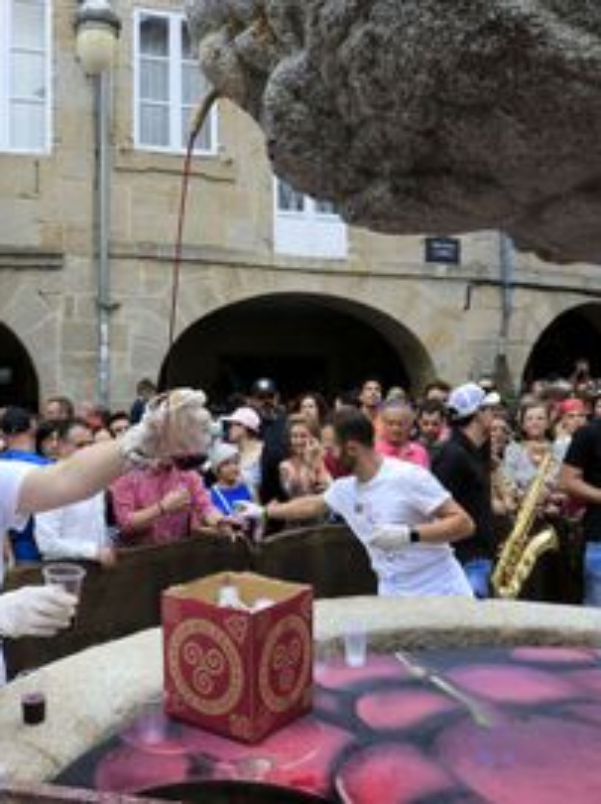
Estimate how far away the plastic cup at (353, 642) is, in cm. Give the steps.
Edge pixels: (352, 622), (357, 667)
Actual span ≈ 13.0 cm
Span in the image = √((357 − 352)² + (667 − 622)²) = 45 px
Focal length ≈ 960 px
Distance = focal length × actual span / span in the image = 960 × 13.0 / 45 = 277.3 cm
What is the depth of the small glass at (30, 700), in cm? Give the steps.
Edge pixels: (29, 673), (35, 726)
Actual span ≈ 12.3 cm
Span in the image = √((35 − 29)² + (726 − 673)²) = 53 px
Distance = focal length × actual span / span in the image = 960 × 12.3 / 53 = 222.8 cm
